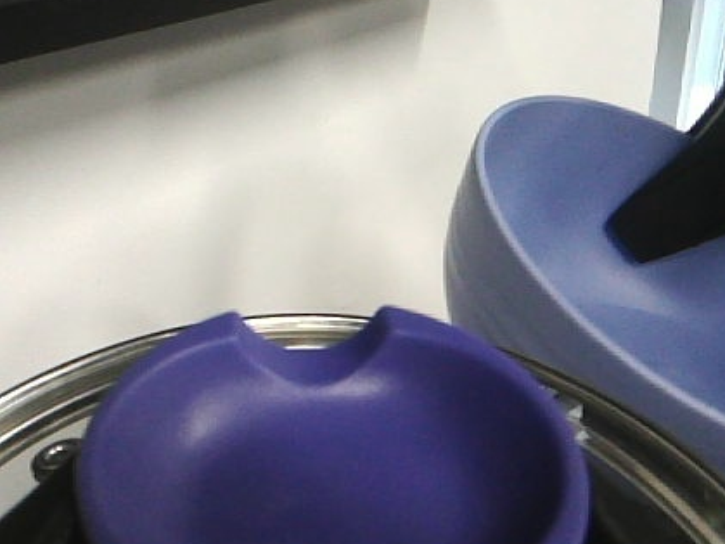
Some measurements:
the surface at [708, 184] depth estimate	32.5 cm
the surface at [542, 35] depth (from camera)	63.7 cm
depth diff the surface at [542, 207] - the surface at [260, 465]	23.0 cm
the surface at [262, 111] camera depth	42.1 cm
distance from the surface at [139, 233] to the surface at [646, 144]	21.5 cm
